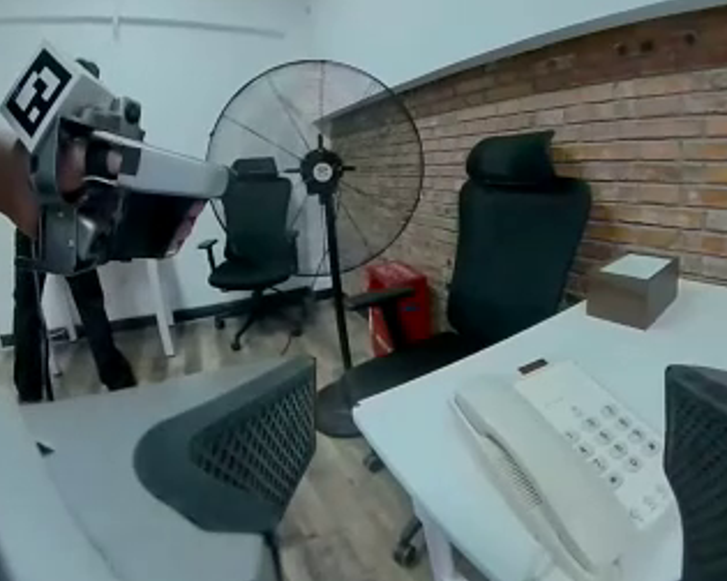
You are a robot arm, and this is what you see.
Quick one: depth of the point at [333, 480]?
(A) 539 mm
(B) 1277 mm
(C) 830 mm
(B) 1277 mm
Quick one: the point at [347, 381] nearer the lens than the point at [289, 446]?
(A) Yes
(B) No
(B) No
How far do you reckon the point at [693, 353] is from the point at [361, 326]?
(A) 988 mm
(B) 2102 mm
(B) 2102 mm
